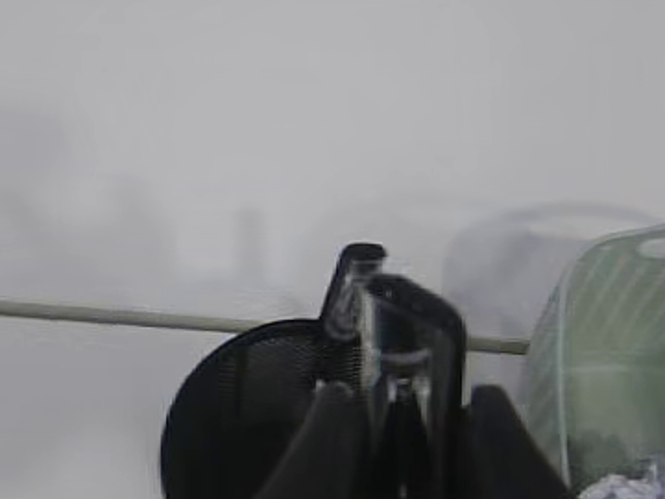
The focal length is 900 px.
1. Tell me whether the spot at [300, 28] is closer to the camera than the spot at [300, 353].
no
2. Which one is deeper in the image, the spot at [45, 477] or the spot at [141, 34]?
the spot at [141, 34]
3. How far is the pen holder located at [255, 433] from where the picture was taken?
37.0 centimeters
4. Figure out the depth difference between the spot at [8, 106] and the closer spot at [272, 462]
8.0 centimeters
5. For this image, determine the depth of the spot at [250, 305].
41.1 centimeters
